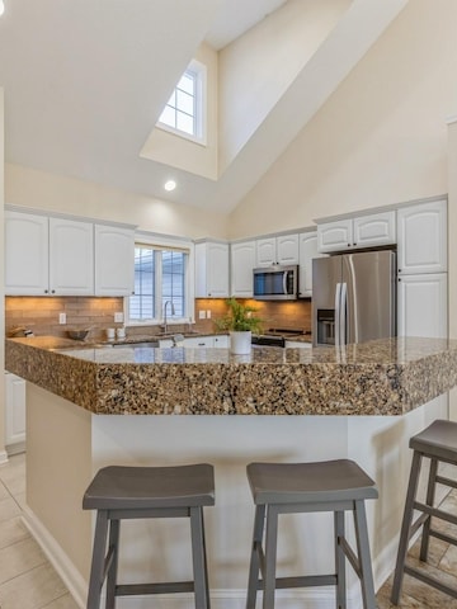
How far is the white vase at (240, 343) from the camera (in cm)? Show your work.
Endpoints: (240, 330), (240, 355)
Real span: about 9.8 cm
Span in pixels = 355 - 330 = 25 px
Focal length: about 380 px
Distance from the camera = focal length * real span / span in pixels = 380 * 9.8 / 25 = 149.0 cm
